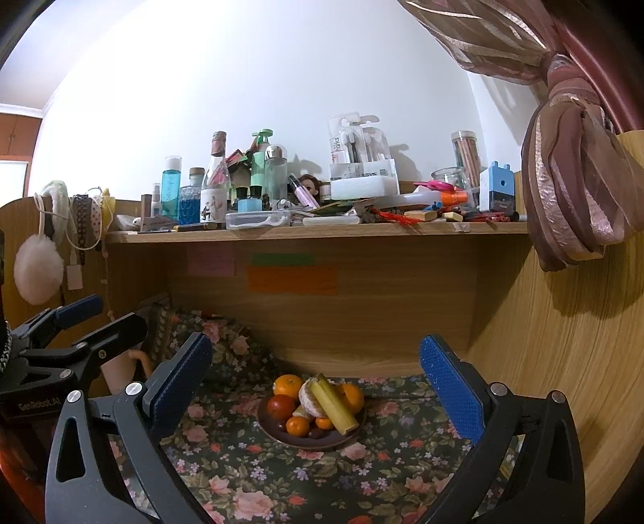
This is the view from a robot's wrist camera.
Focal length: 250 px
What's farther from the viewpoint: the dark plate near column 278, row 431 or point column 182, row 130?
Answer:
Point column 182, row 130.
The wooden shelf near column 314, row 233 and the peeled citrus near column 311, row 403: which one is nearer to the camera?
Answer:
The wooden shelf.
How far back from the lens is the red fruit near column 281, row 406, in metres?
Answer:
0.378 metres.
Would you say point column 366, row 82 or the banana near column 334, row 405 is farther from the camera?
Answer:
Point column 366, row 82.
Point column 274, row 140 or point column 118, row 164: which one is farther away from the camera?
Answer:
Point column 118, row 164.
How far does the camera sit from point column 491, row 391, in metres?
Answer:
0.058 metres.
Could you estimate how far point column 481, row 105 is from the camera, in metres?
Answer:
0.389 metres.
